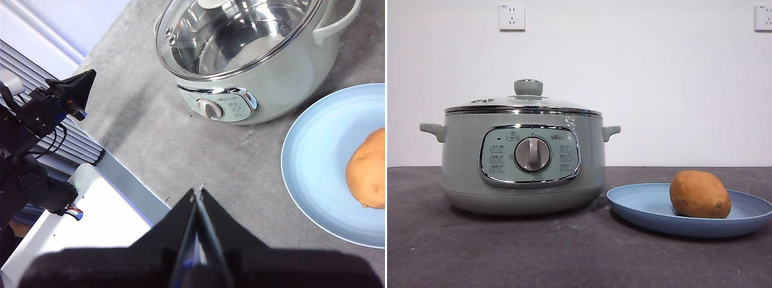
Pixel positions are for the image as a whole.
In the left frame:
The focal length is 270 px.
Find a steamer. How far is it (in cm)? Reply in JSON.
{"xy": [264, 89], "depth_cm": 33.5}
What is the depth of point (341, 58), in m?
0.407
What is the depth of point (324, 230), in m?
0.322
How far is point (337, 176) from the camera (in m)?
0.336
